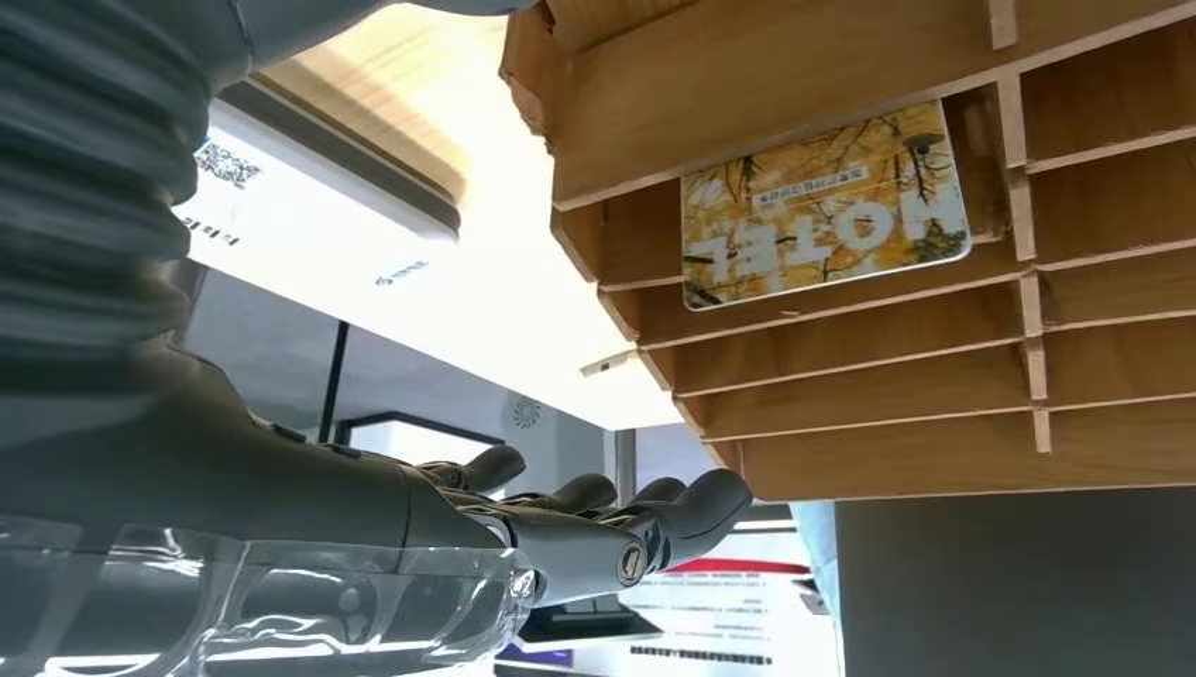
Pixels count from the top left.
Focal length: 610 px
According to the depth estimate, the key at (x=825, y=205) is 12 cm from the camera.
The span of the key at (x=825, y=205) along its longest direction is 5 cm.
